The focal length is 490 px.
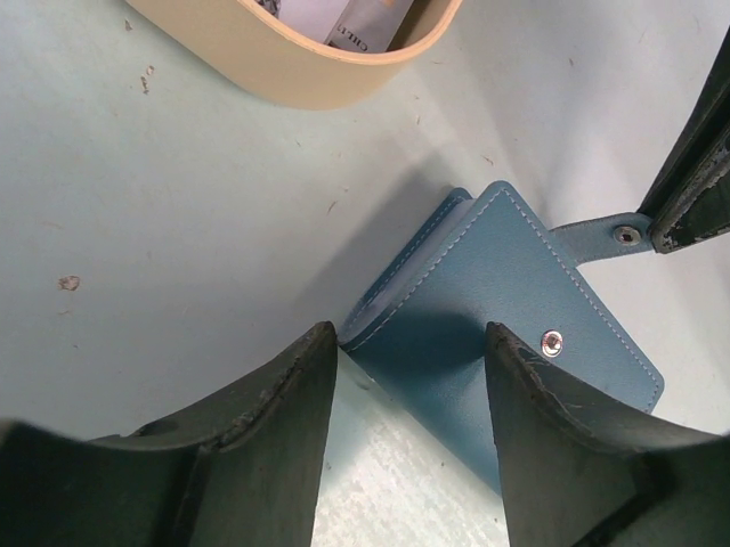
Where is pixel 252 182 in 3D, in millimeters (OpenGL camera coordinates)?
(-33, 27, -150)

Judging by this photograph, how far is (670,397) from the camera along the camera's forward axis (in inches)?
8.99

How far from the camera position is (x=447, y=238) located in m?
0.150

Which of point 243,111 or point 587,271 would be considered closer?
point 243,111

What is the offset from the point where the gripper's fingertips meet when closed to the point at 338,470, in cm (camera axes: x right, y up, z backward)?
(-2.2, -4.3, -0.4)

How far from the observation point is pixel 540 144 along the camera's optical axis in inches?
8.06

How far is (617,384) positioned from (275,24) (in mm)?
157

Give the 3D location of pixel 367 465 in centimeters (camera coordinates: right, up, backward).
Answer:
(0.1, -6.2, -15.7)

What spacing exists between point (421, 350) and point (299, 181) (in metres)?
0.065

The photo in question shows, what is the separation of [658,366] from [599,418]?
0.620 ft

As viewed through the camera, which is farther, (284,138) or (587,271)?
(587,271)

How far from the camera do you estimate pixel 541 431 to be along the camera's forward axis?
3.11 inches

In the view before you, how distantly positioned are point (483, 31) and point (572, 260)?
0.103 meters

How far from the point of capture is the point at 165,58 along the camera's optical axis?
143 mm

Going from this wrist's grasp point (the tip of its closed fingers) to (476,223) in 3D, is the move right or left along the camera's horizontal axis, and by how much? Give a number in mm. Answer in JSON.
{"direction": "right", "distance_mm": 21}

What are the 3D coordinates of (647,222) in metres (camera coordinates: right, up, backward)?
(0.100, 0.018, -0.163)

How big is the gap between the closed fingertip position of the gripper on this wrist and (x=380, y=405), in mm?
29

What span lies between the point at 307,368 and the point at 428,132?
0.354 ft

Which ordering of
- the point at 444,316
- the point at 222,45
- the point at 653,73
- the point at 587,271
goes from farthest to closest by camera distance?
the point at 653,73 → the point at 587,271 → the point at 444,316 → the point at 222,45

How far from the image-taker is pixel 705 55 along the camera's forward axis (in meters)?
0.274

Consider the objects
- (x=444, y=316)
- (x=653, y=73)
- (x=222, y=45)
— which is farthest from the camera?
(x=653, y=73)

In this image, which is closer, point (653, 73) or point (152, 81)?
point (152, 81)

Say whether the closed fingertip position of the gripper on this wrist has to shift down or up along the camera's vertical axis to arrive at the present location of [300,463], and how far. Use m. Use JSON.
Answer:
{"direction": "down", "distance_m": 0.020}

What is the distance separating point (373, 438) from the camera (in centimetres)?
15.9

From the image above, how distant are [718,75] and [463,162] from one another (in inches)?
3.36

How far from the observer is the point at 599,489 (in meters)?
0.054

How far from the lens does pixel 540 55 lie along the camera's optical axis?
0.210 metres
